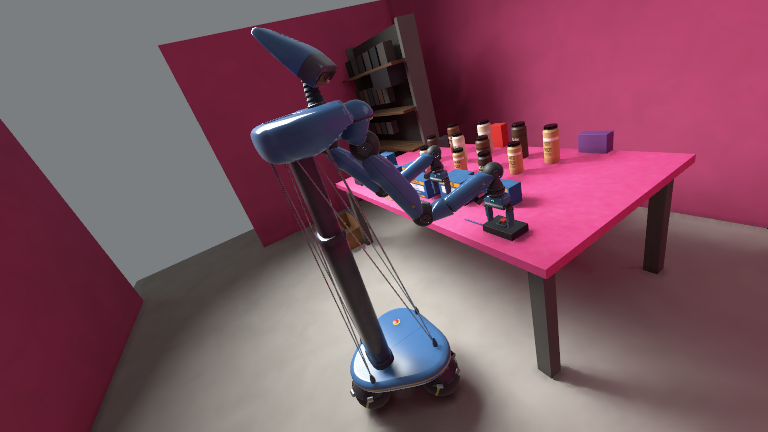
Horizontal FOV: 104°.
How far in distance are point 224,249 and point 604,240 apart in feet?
15.70

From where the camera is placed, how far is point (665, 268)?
1.99 m

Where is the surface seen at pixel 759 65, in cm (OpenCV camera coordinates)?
(222.7, -89.2, 177.6)

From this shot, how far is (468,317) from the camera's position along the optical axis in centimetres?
209.1

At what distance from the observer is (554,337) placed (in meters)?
1.48

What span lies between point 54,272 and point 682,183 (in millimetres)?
5202

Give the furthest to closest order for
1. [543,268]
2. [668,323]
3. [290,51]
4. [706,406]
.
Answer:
[668,323]
[706,406]
[543,268]
[290,51]

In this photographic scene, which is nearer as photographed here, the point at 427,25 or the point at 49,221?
the point at 49,221

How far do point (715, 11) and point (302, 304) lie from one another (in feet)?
11.78

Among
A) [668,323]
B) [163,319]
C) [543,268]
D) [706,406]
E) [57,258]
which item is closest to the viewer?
[543,268]

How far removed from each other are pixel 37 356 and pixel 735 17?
16.164 ft

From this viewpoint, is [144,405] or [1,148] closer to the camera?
[144,405]

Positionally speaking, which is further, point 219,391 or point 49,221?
point 49,221

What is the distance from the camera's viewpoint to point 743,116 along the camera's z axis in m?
1.92

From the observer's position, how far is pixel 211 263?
4.27 meters

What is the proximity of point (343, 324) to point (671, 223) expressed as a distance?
8.864ft

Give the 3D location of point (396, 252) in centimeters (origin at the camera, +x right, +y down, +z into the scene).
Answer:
(13.0, 38.1, 312.4)

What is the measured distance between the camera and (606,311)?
1830mm

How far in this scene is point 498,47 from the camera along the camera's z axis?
3.13 meters

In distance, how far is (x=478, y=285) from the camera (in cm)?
234.5

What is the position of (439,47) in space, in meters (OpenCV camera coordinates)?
(0.706, -2.144, 3.811)

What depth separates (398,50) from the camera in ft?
10.95

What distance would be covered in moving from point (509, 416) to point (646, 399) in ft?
2.01
